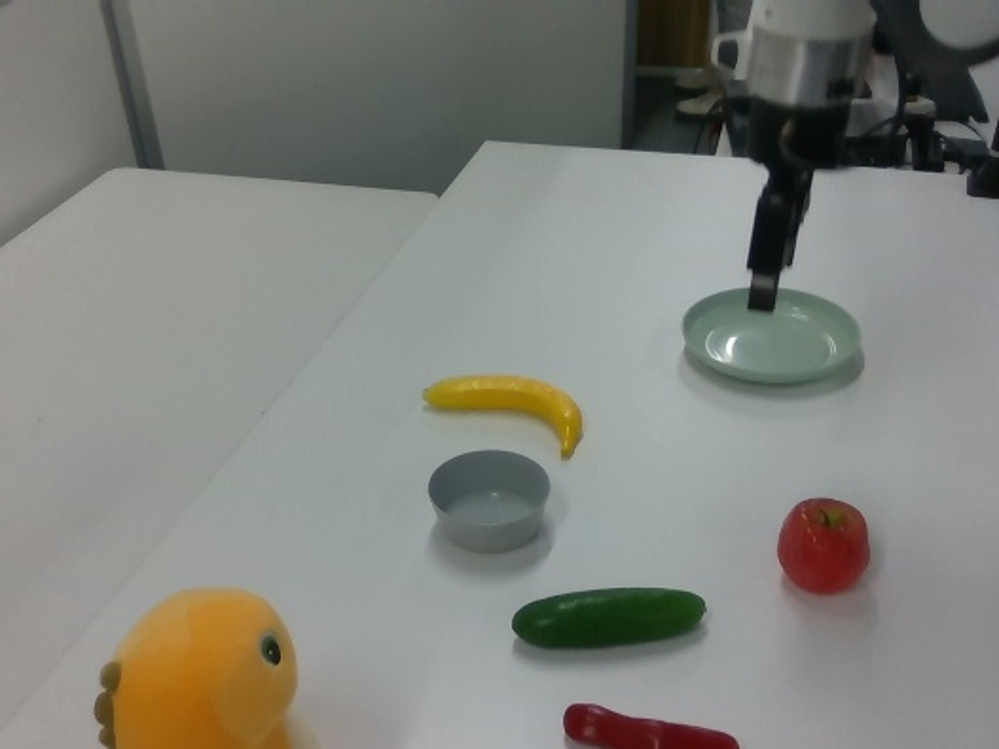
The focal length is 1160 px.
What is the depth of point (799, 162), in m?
0.90
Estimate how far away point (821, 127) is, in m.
0.89
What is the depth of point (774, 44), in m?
0.86
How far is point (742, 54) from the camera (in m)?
0.91
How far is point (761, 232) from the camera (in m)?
0.91
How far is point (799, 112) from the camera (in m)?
0.93
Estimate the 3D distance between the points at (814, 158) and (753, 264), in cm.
9.2
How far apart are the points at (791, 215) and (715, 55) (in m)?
0.15
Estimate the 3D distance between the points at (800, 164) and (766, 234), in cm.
6.0
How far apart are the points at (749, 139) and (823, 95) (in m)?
0.07
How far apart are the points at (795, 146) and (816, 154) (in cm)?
1.8
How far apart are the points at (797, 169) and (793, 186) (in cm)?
1.4
